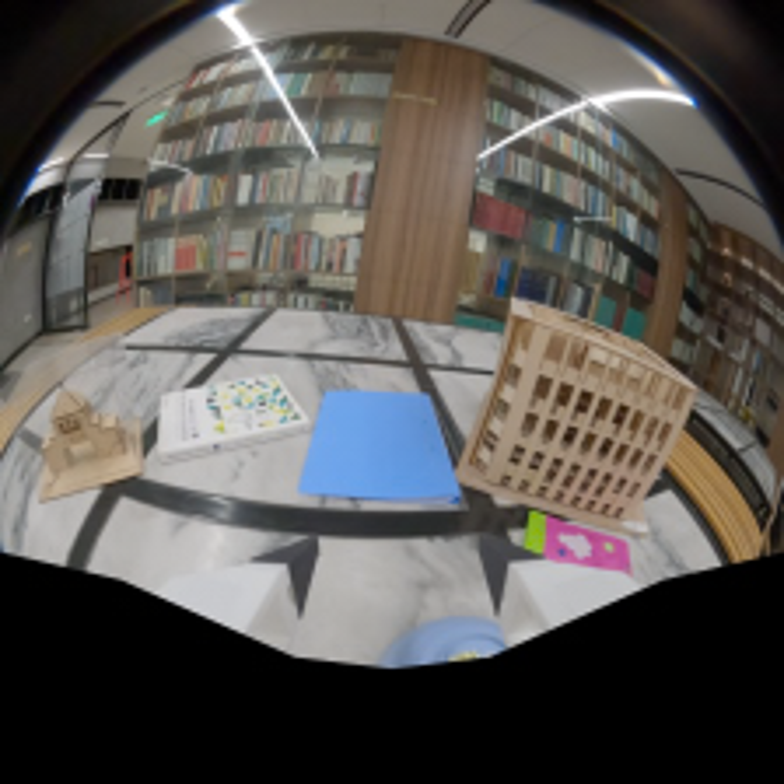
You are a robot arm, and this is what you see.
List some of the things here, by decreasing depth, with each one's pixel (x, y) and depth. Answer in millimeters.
white book: [239, 257]; 1830 mm
blue folder: [365, 446]; 521 mm
white book: [225, 414]; 509 mm
wooden building model: [579, 418]; 374 mm
pink and green booklet: [558, 540]; 356 mm
light blue round object: [439, 642]; 188 mm

